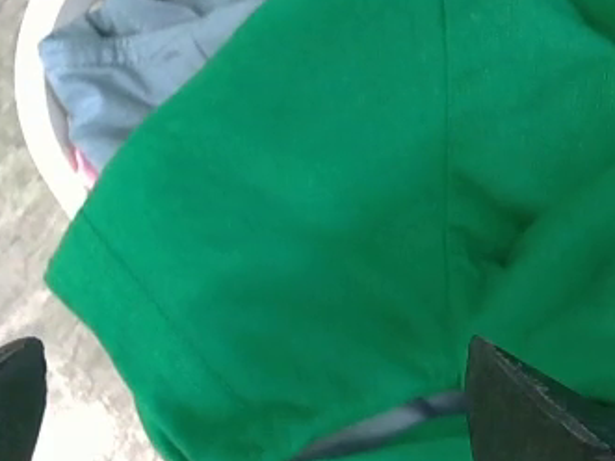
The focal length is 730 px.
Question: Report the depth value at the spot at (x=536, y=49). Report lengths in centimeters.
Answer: 18.9

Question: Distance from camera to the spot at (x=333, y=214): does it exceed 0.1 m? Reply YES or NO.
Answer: YES

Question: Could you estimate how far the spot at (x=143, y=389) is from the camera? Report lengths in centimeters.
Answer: 20.1

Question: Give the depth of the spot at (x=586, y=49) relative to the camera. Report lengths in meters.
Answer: 0.189

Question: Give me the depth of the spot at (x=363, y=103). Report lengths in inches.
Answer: 7.8

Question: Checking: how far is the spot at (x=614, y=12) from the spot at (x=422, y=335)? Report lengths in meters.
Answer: 0.099

